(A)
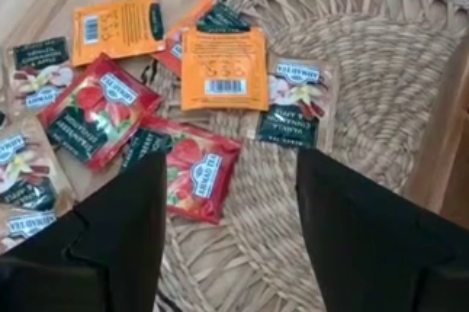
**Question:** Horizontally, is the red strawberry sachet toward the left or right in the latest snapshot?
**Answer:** left

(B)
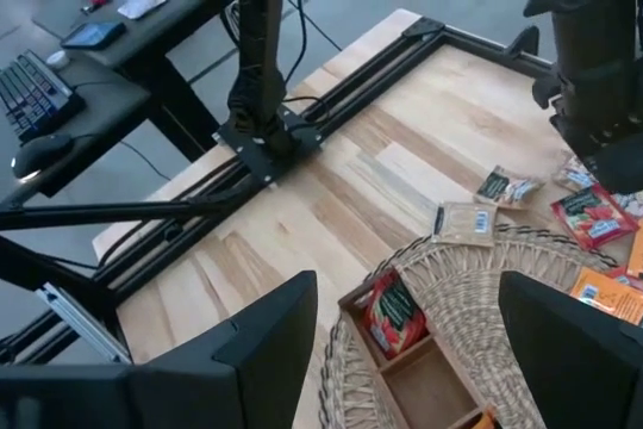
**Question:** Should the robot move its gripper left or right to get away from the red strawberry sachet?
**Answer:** left

